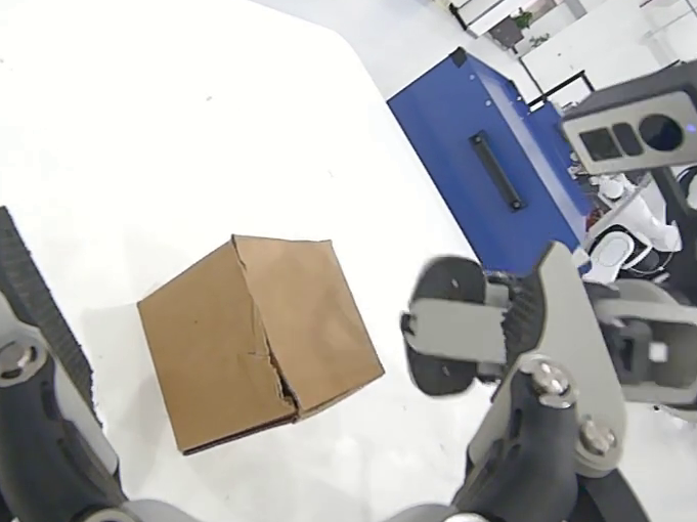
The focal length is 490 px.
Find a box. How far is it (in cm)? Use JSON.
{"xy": [255, 338], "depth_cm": 21.5}
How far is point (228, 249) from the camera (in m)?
0.23
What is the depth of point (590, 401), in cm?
8.3
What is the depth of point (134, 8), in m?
0.39
